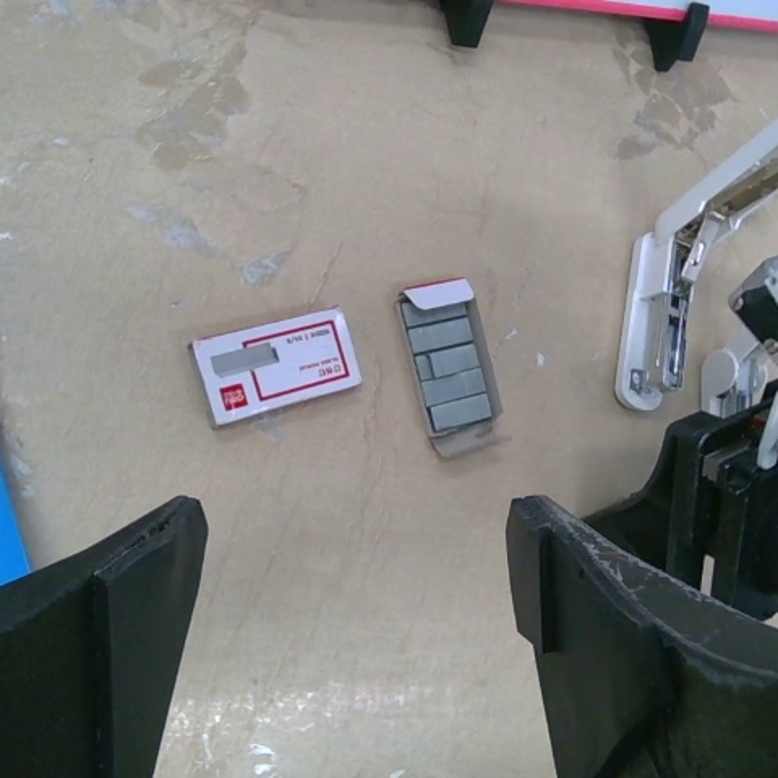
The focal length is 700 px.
- need width of the red-and-white box at (282, 363)
[A] 3.6 cm
[B] 1.7 cm
- A
- How far off is the red-and-white box at (282, 363) from whoever took this picture?
[A] 9.3 cm
[B] 16.8 cm
[C] 5.2 cm
[D] 30.3 cm
- D
